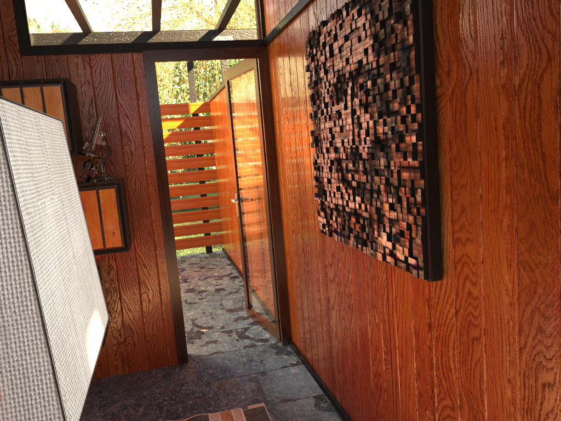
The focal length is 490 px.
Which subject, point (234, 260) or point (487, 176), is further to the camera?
point (234, 260)

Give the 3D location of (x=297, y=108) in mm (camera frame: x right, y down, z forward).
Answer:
(90, -529, 2528)

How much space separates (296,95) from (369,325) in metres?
1.25

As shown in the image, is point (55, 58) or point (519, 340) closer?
point (519, 340)

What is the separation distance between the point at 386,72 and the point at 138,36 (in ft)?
6.33

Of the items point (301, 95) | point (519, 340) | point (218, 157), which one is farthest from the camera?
point (218, 157)

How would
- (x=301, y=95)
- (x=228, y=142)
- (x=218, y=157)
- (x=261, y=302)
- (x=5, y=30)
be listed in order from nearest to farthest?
(x=301, y=95) < (x=5, y=30) < (x=261, y=302) < (x=228, y=142) < (x=218, y=157)

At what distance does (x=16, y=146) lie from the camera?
391 mm

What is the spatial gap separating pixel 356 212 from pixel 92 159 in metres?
1.75

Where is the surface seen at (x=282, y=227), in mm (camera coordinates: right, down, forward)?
(12, 108, 3137)

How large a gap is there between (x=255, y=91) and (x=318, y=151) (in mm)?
1239

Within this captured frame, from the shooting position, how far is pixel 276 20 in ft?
8.97

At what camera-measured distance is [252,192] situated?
3.44 m

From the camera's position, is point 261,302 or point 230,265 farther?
point 230,265

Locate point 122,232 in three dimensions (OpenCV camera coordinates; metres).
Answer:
(-0.86, 0.12, 2.63)

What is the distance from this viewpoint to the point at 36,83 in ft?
8.03

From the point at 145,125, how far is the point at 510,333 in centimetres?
234

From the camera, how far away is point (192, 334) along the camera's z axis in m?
3.56

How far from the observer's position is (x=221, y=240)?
635 centimetres

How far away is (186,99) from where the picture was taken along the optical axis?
10164 mm

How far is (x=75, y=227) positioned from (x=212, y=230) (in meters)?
5.78

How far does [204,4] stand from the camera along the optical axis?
2.91m

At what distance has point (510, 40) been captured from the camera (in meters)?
1.02
